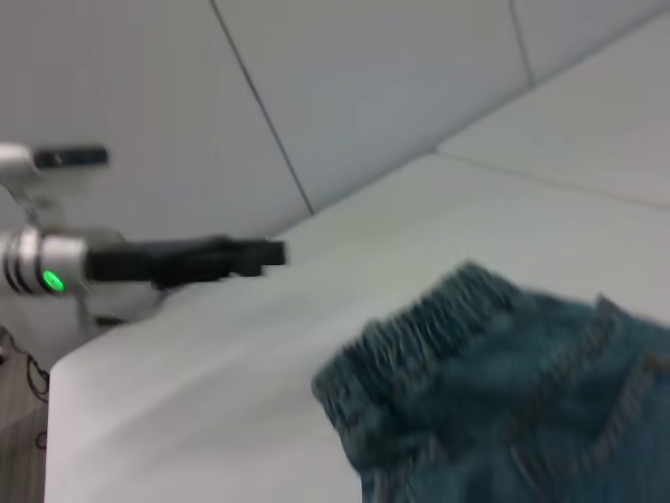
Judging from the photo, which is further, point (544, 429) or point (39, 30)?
point (39, 30)

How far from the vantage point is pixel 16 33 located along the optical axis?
703mm

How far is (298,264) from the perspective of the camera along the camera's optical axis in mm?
780

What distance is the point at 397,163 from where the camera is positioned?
941 millimetres

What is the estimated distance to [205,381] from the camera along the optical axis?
0.629m

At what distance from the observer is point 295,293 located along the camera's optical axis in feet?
2.338

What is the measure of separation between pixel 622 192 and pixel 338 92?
40.8cm

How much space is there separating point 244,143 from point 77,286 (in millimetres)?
394

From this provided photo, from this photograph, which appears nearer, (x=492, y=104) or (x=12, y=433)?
(x=492, y=104)

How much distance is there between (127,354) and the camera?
75.8 centimetres

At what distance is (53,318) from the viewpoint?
824 mm

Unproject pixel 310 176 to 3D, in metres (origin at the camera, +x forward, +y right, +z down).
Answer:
(0.895, -0.044, -0.109)

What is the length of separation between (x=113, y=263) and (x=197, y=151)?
1.190ft

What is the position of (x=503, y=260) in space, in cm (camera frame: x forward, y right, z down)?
(59.7, 15.2, 0.6)

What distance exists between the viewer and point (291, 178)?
88.4cm

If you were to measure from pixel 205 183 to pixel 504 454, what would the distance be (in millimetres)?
575

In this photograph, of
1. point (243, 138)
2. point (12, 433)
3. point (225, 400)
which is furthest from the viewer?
point (12, 433)

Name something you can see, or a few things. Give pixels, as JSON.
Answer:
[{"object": "waistband", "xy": [419, 326]}]
